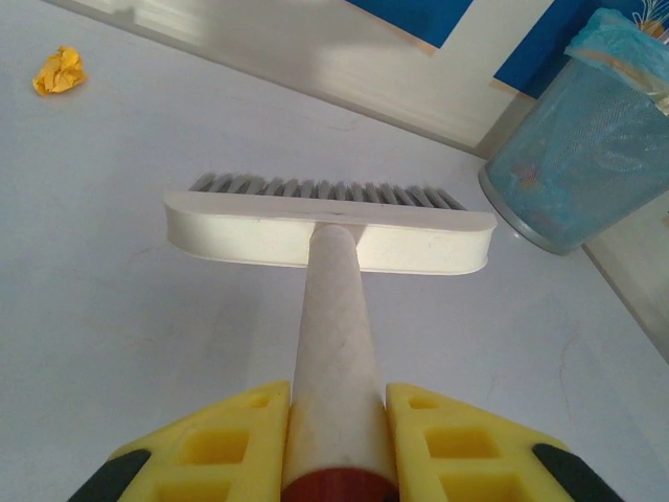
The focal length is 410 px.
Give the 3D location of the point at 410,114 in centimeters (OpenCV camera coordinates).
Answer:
(13.2, -23.9, 72.1)

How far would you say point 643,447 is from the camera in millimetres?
453

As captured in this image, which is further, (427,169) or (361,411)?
(427,169)

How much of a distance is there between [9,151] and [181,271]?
0.157 m

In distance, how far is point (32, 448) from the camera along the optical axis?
0.205 meters

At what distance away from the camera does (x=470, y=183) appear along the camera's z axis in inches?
26.94

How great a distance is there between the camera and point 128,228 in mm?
313

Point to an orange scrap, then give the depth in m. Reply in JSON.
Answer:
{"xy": [59, 71], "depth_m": 0.361}

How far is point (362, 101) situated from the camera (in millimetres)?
678

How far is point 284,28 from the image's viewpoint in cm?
56.0

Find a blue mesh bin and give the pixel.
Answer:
(585, 157)

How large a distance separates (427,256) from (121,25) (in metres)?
0.524

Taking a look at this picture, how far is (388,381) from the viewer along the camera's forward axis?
13.40 inches

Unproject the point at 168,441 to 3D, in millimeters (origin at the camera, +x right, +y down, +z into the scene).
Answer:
(-28, 32, 69)

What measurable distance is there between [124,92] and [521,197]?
552 mm

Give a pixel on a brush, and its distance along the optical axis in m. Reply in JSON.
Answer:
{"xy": [329, 224], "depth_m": 0.173}

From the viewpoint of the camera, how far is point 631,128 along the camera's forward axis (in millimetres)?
508

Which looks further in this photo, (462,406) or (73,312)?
(73,312)

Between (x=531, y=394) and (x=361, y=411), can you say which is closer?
(x=361, y=411)

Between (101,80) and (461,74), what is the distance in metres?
0.535
